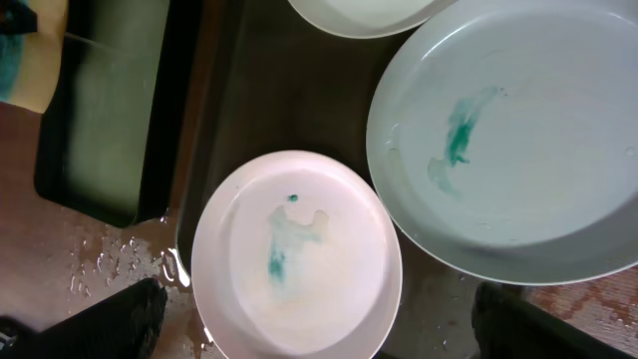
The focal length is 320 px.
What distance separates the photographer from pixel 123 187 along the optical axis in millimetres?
373

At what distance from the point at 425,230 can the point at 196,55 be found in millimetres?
289

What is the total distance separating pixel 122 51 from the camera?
38.3cm

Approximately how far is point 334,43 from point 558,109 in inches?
6.91

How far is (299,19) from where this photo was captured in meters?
0.296

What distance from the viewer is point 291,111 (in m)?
0.296

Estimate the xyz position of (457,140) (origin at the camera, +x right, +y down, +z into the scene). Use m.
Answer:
(0.101, -0.027, 0.232)

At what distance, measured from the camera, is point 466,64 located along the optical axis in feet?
0.751

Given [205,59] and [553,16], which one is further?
[205,59]

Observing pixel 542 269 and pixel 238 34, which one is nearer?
pixel 542 269

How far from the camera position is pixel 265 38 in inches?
12.22

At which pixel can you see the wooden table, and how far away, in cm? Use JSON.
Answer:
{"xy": [100, 264], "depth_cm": 39.6}

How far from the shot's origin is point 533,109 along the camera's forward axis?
0.213 metres

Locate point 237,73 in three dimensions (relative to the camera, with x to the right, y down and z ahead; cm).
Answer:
(-7.8, -10.5, 32.2)

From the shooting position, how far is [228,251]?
1.001ft

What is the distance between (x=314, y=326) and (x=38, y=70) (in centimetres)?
31.2

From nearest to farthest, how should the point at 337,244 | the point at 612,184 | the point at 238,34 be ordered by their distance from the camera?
the point at 612,184 < the point at 337,244 < the point at 238,34

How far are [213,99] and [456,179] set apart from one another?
0.801 feet
